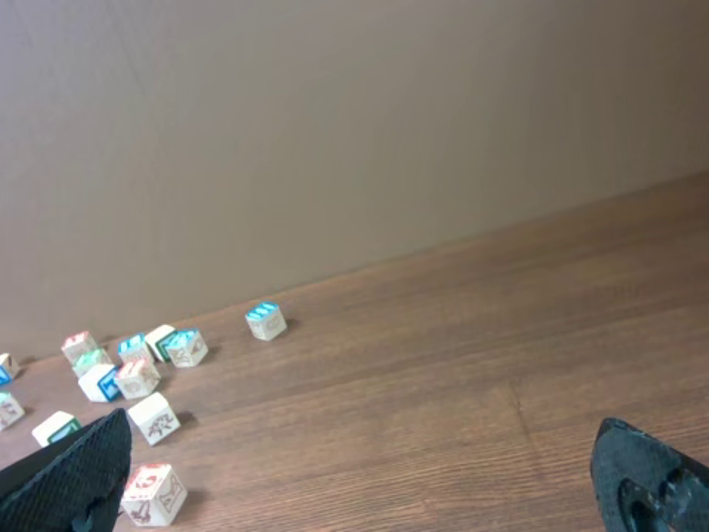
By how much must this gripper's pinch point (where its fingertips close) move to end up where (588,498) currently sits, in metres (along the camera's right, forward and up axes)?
(0.134, 0.178, -0.100)

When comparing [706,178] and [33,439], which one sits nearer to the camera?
[33,439]

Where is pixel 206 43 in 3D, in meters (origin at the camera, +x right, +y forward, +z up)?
(-0.166, 0.534, 0.248)

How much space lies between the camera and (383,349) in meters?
0.468

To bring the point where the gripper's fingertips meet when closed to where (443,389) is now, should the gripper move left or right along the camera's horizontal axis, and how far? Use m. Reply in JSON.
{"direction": "right", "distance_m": 0.072}

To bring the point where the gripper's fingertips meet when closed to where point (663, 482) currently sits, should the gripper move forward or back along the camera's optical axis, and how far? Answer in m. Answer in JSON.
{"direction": "back", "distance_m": 0.022}

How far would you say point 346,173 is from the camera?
59.9 centimetres

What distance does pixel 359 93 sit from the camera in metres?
0.561

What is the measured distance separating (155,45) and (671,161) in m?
0.644

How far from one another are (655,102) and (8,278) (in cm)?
86.5

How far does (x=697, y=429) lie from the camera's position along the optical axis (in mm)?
291

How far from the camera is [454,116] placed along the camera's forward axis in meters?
0.574

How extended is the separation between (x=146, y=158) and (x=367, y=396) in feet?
1.307

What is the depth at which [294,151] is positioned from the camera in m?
0.586

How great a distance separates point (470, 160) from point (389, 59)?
15.6 centimetres

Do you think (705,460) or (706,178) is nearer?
(705,460)

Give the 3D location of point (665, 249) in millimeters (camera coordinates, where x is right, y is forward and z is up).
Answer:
(318, 482, 17)

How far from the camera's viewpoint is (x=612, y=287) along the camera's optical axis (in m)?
0.449

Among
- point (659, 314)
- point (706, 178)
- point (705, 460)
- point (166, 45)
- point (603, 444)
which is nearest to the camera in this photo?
point (603, 444)

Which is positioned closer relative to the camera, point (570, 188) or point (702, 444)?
point (702, 444)

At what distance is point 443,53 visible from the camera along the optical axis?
54.5 centimetres

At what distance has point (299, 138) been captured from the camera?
1.902ft

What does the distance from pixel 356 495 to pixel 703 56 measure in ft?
2.043

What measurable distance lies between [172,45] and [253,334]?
13.44 inches

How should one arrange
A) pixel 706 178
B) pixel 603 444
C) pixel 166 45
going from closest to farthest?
pixel 603 444 → pixel 166 45 → pixel 706 178

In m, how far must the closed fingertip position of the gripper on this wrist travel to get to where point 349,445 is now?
0.290

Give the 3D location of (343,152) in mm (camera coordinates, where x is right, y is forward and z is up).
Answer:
(-13, 589, 139)
